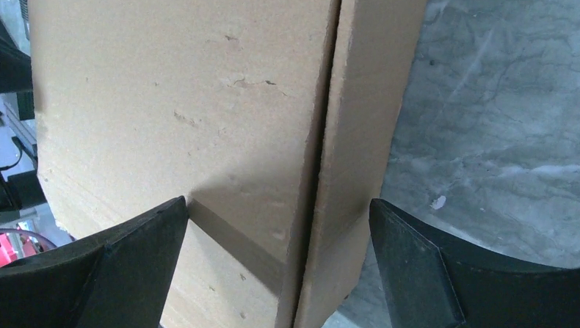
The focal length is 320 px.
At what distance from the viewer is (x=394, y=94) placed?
0.443 ft

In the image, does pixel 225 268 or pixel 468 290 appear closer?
pixel 468 290

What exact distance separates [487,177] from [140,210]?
17.7 centimetres

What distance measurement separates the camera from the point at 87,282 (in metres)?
0.076

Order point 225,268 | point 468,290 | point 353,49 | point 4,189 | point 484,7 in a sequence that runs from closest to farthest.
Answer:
point 468,290
point 353,49
point 484,7
point 225,268
point 4,189

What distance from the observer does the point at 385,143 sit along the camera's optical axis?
0.147 metres

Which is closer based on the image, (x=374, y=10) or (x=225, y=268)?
(x=374, y=10)

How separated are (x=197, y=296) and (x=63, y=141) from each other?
16.3 cm

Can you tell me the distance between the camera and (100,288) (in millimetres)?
81

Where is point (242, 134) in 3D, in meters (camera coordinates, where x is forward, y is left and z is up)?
(0.122, 0.018, 0.011)

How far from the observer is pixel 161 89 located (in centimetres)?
14.8

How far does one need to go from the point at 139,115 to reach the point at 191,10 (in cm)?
6.6

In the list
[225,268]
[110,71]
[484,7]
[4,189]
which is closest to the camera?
[484,7]

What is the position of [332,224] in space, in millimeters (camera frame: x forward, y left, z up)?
(125, -17, -24)

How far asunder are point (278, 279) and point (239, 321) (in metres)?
0.044

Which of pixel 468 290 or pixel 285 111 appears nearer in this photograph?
pixel 468 290

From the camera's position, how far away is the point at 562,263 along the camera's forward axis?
124 millimetres

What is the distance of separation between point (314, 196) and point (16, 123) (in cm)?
74.1

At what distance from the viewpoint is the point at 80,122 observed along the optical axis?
211 millimetres

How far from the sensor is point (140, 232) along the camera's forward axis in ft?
0.338

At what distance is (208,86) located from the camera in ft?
0.420

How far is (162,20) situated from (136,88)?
1.61 inches

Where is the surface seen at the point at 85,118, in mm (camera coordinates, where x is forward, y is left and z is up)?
(205, 132, 29)
